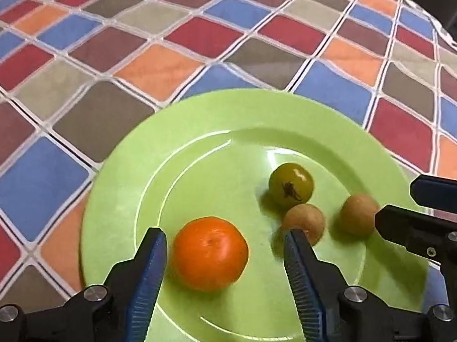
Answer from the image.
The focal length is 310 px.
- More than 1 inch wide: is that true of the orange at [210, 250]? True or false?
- True.
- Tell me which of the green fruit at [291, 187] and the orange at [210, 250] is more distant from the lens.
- Between the green fruit at [291, 187] and the orange at [210, 250], the more distant from the lens is the green fruit.
